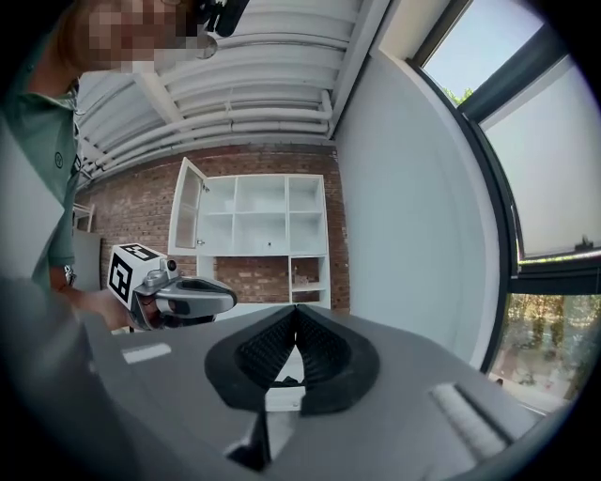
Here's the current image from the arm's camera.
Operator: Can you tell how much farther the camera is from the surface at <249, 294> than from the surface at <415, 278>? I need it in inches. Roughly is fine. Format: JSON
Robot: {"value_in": 25}
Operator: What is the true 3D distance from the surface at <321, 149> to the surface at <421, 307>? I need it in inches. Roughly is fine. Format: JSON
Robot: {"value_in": 67}
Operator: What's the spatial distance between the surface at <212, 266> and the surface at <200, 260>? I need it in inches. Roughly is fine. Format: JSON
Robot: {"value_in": 8}
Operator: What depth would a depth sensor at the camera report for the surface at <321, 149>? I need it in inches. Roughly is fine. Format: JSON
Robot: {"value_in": 59}
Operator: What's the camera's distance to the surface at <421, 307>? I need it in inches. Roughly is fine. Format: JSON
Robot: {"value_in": 20}
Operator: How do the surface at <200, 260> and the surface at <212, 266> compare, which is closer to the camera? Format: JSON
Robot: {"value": "surface at <200, 260>"}
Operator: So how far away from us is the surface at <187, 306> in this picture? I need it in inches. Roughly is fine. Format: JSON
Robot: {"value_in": 6}
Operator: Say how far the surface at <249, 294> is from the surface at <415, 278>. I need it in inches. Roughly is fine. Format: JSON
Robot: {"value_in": 49}
